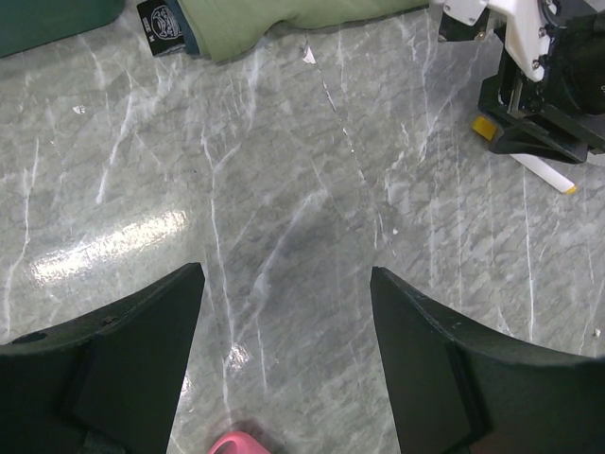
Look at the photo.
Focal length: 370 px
Operator: Check the distance from my fingertips to the olive-green cloth near x=228, y=27.
A. 11.6 inches
B. 8.1 inches
Robot: B. 8.1 inches
